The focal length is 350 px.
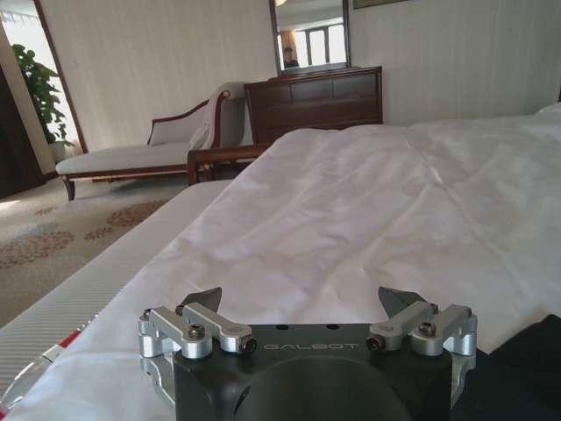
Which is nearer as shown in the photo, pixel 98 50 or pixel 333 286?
pixel 333 286

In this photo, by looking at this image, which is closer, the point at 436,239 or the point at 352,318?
the point at 352,318

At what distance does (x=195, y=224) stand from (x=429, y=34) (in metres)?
3.21

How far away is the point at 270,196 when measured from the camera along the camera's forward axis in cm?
73.3

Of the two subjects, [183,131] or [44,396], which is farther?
[183,131]

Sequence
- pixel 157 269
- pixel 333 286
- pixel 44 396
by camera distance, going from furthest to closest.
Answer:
1. pixel 157 269
2. pixel 333 286
3. pixel 44 396

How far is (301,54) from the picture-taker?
10.525ft

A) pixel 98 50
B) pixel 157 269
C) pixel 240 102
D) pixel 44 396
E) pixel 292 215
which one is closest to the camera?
pixel 44 396

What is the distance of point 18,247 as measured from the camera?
7.639ft

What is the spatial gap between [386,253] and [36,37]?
483.5 cm

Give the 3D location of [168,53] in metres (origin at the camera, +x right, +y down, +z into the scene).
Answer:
(-1.114, -1.592, 3.391)

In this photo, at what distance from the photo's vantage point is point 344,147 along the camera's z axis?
44.27 inches

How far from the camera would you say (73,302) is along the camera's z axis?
79.0cm

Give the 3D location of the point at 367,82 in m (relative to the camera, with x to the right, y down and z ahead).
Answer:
(0.704, -1.091, 2.821)

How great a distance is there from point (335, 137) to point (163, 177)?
9.023 feet

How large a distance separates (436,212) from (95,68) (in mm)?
3994

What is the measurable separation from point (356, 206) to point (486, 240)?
0.739ft

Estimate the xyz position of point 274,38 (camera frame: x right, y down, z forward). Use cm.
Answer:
(-6.3, -163.1, 316.8)

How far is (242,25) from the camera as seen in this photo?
3200 mm

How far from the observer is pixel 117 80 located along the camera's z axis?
3.56 m

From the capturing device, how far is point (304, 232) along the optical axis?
539mm

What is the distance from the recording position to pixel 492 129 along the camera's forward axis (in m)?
1.13

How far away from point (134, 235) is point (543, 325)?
110.4cm
